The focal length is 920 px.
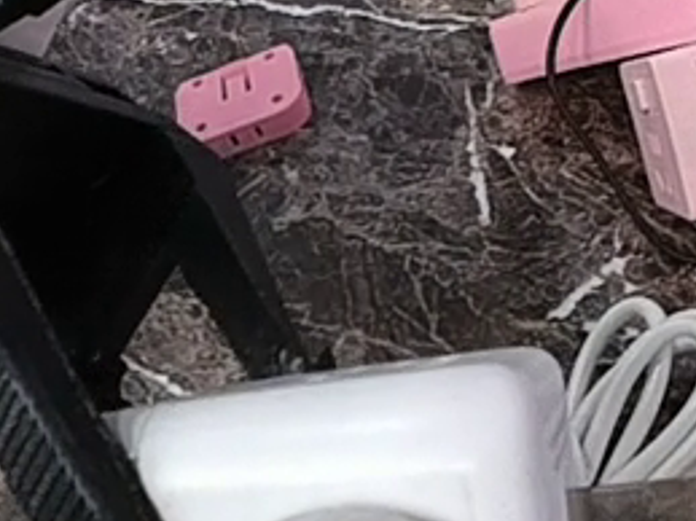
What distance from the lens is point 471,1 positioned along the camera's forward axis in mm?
468

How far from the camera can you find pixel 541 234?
14.38 inches

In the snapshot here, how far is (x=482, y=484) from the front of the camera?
0.087 meters

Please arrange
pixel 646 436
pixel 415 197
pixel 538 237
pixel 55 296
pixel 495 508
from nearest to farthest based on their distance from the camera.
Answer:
pixel 495 508
pixel 55 296
pixel 646 436
pixel 538 237
pixel 415 197

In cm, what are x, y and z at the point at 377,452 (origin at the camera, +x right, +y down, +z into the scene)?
(0.3, 1.9, 8.9)

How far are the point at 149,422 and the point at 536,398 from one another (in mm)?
42

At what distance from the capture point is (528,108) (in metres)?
0.409

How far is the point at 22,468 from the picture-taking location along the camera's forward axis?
0.092m

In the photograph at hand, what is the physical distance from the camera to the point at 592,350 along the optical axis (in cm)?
31.4

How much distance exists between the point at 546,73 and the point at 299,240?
0.422ft

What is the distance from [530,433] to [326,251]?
306mm

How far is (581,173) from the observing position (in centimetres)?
37.9

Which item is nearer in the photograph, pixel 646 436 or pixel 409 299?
pixel 646 436

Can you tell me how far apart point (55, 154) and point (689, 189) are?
0.223 metres

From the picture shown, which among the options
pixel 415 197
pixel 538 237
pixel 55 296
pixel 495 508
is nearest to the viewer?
pixel 495 508

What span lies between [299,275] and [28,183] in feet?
0.800

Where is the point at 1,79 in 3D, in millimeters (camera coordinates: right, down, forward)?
(-52, -29, 131)

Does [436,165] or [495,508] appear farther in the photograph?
[436,165]

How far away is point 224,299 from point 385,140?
276mm

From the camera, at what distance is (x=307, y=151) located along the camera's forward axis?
1.422 feet

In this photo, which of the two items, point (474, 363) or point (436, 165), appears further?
point (436, 165)

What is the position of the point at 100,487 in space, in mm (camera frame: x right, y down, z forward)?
(-26, 23, 91)

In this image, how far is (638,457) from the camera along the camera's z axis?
272mm
